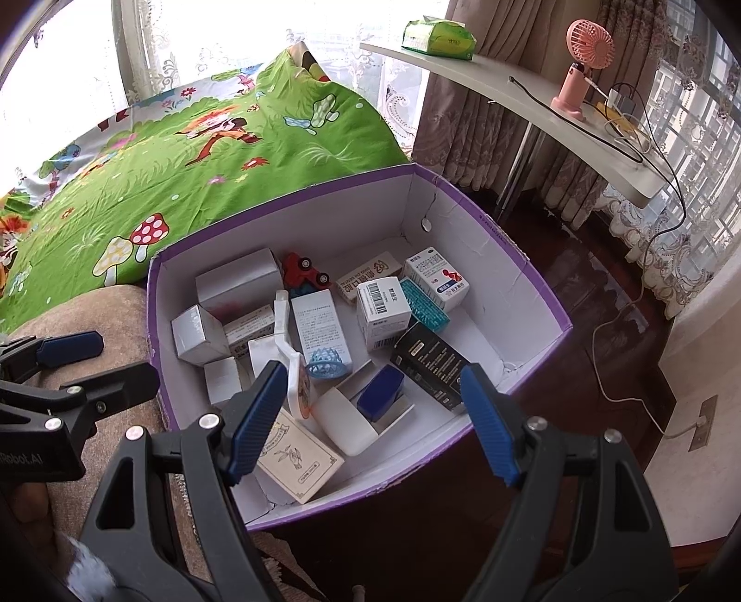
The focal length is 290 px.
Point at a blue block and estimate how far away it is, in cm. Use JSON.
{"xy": [380, 394], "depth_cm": 23.9}
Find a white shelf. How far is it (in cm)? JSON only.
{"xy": [505, 91], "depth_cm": 30.4}
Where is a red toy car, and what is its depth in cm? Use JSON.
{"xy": [304, 271], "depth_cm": 29.2}
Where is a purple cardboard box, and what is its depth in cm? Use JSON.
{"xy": [524, 264], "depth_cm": 23.0}
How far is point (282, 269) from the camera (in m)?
0.292
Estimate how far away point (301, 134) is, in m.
0.321
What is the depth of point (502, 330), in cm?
28.0
